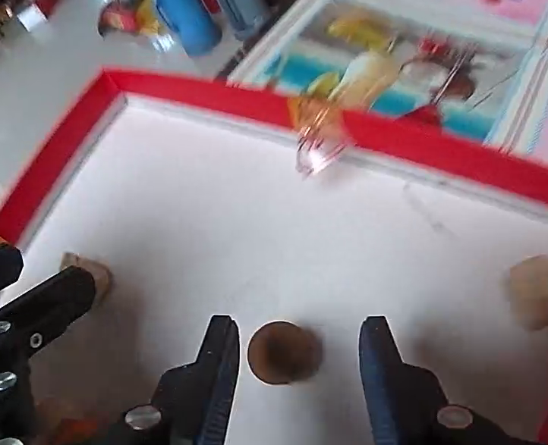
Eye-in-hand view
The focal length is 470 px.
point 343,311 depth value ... 0.168m
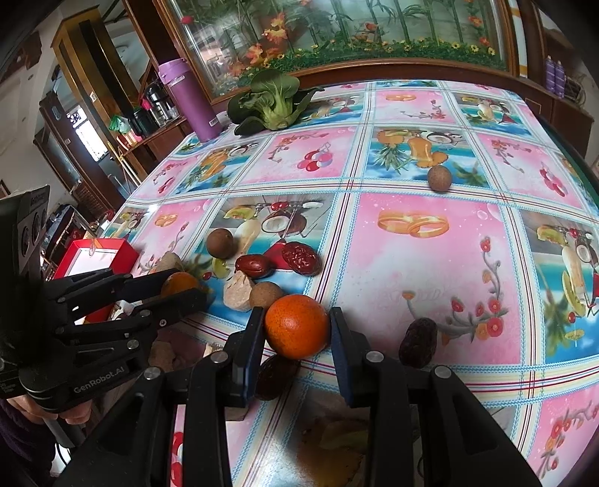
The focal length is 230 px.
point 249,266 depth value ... 0.159m
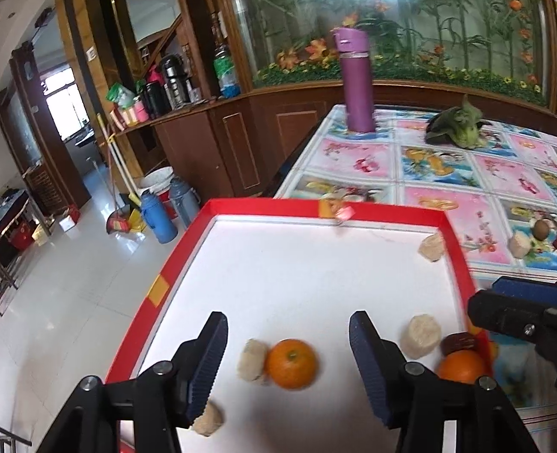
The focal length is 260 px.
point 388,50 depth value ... 1.050m
